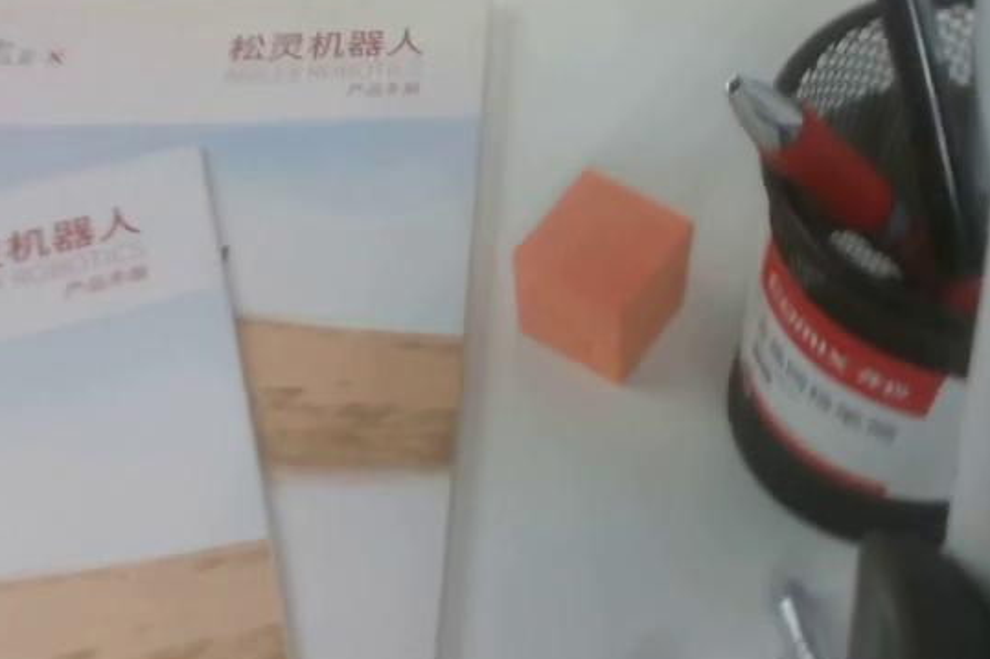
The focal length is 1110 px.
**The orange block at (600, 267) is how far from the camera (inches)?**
11.8

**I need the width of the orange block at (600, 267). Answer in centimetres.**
4.9

